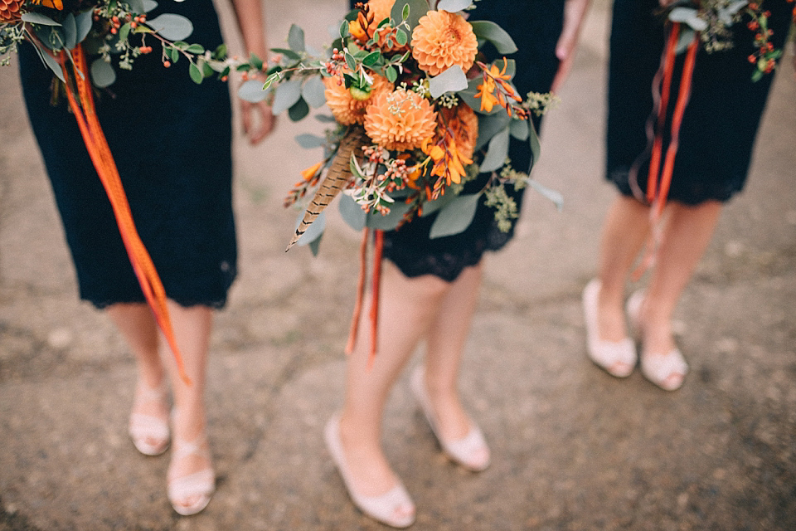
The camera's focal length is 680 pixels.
[request] How broad is the orange flower located at (400, 119)? Answer in a sentence.
[reply] The breadth of the orange flower located at (400, 119) is about 9.1 cm.
[request] 3 cm: is the blush peep-toe heel located at (458, 447) wider than that? Yes or no?
[reply] yes
[request] Teleop here, how wide is the pheasant feather so I can set the jaws? Tell me briefly.
[reply] The width of the pheasant feather is 2.8 cm.
[request] What depth does the camera see the long trailing ribbon located at (117, 194) at? Answer in a sentence.
[reply] As far as I can tell, the long trailing ribbon located at (117, 194) is 109.9 cm from the camera.
[request] Length of the straight line joining the orange flower located at (400, 119) and the pheasant feather located at (332, 179)? Answer in a sentence.
[reply] A string stretched from the orange flower located at (400, 119) to the pheasant feather located at (332, 179) would measure 12.6 cm.
[request] What's the actual width across the long trailing ribbon located at (117, 194)? Answer in a sentence.
[reply] In reality, the long trailing ribbon located at (117, 194) is 2.1 cm wide.
[request] What's the z-distance of the pheasant feather from the camera? Answer in a sentence.
[reply] The pheasant feather has a depth from the camera of 91.7 cm.
